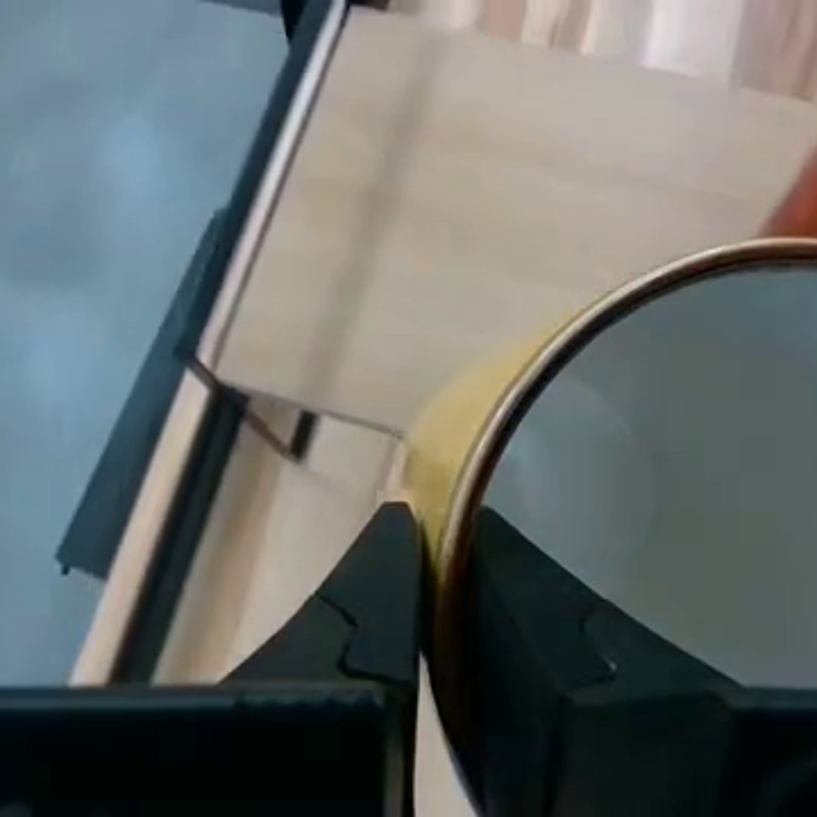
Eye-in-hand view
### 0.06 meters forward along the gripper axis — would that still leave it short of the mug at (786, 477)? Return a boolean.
false

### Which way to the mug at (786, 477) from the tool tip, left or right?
right

